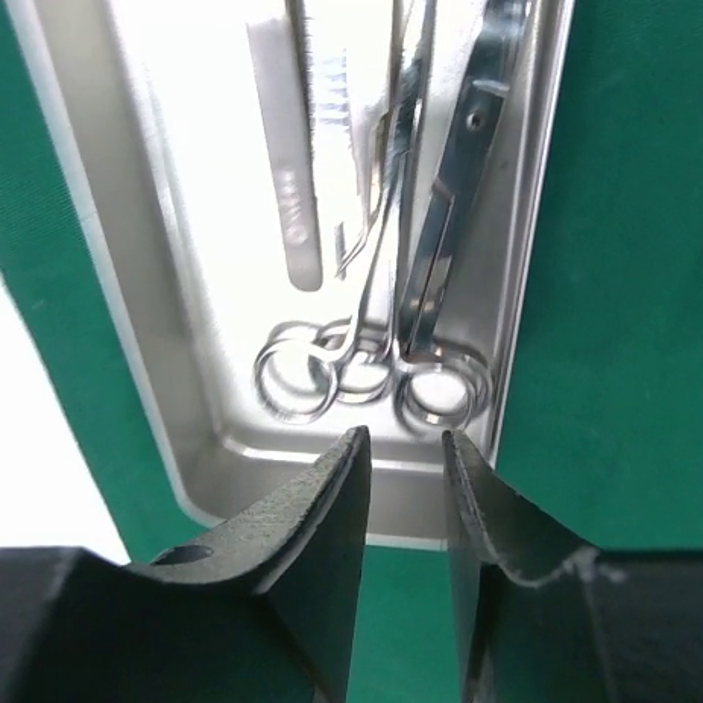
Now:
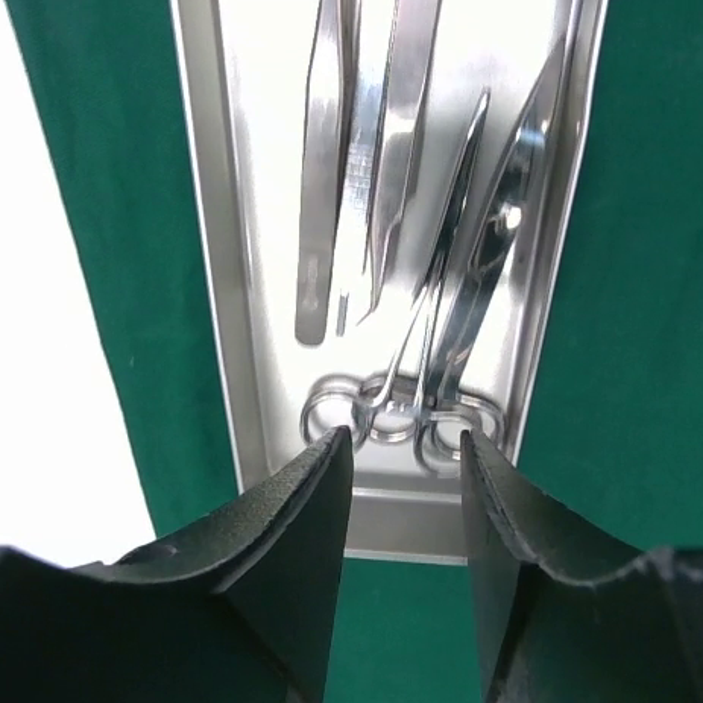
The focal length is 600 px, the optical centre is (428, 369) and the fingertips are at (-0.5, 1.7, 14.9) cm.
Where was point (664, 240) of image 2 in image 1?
[697, 134]
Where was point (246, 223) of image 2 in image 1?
[145, 118]
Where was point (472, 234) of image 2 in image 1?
[439, 133]
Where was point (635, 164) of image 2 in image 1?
[657, 23]
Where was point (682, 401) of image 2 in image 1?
out of view
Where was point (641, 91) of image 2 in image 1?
out of view
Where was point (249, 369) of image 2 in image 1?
[168, 300]
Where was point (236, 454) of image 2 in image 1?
[158, 413]
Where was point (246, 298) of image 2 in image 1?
[156, 216]
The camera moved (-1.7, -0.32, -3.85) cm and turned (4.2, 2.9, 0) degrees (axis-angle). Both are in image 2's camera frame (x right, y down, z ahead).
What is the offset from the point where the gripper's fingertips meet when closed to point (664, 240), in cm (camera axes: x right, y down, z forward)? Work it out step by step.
In image 1: (697, 134)
Lens distortion: small
Corrected for the turn = (697, 134) rotated by (-4.2, -2.9, 0) degrees = (655, 188)
Parallax in y = 188 − 240 = -52 px
Pixels from centre = 188 − 369 = -181 px
Depth = (focal length × move down − pixels from centre × move ahead) ÷ parallax = (600 × (-0.32) − (-181) × (-3.85)) ÷ (-52) = (-192 − 696.85) ÷ (-52) = -888.85 ÷ (-52) = 17.1 cm
Right of the camera = (x − centre x) × depth ÷ focal length = (664 − 428) × 17.1 ÷ 600 = 6.7 cm
Down from the camera = (y − centre y) × depth ÷ focal length = (240 − 369) × 17.1 ÷ 600 = -3.7 cm
From the fingertips = (right, down, depth) − fingertips = (6.7, -3.7, 17.1) − (-0.5, 1.7, 14.9) = (7.2, -5.4, 2.2) cm
Would closing now pinch that exact spot? no
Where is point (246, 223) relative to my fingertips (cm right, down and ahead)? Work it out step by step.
In image 1: (145, 118)
Lens distortion: small
Corrected for the turn = (145, 118) rotated by (-4.2, -2.9, 0) degrees = (115, 163)
Parallax in x = 115 − 246 = -131 px
Pixels from centre = 115 − 428 = -313 px
Depth = (focal length × move right − pixels from centre × move ahead) ÷ parallax = (600 × (-1.7) − (-313) × (-3.85)) ÷ (-131) = (-1020 − 1205.05) ÷ (-131) = -2225.05 ÷ (-131) = 17.0 cm
Right of the camera = (x − centre x) × depth ÷ focal length = (246 − 428) × 17.0 ÷ 600 = -5.2 cm
Down from the camera = (y − centre y) × depth ÷ focal length = (223 − 369) × 17.0 ÷ 600 = -4.1 cm
From the fingertips = (right, down, depth) − fingertips = (-5.2, -4.1, 17.0) − (-0.5, 1.7, 14.9) = (-4.7, -5.8, 2.1) cm
Would closing now pinch that exact spot? no
